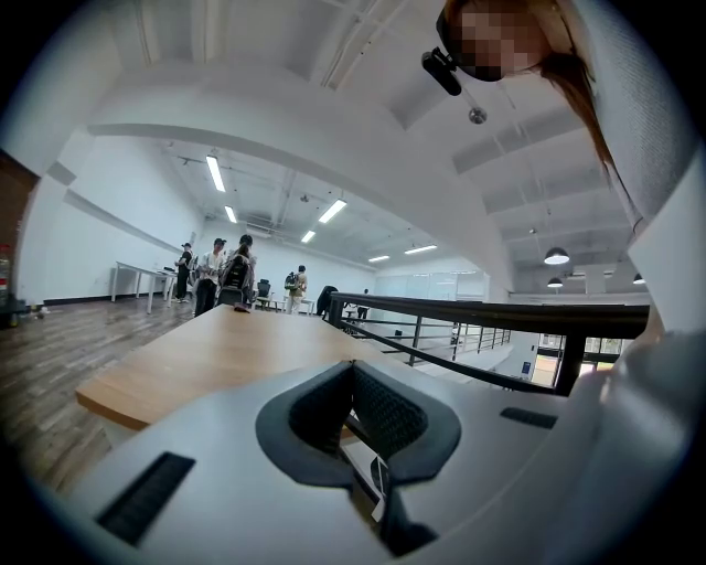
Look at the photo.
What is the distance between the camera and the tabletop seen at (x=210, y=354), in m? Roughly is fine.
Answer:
0.37 m.
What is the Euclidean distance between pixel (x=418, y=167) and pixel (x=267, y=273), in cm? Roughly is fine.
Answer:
584 cm.
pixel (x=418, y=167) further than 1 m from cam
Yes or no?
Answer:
Yes.
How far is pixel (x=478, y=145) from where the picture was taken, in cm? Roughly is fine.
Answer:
202 cm.
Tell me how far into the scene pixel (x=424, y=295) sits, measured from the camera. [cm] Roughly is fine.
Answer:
575 cm.
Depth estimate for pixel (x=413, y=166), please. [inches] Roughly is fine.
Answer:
84 in.
